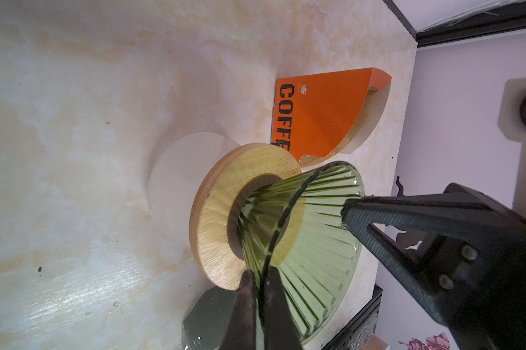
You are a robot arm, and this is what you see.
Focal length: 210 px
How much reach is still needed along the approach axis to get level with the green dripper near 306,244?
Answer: 50 millimeters.
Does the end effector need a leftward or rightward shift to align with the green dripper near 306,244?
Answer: Right.
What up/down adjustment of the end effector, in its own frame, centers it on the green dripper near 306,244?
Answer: Down 31 millimeters.
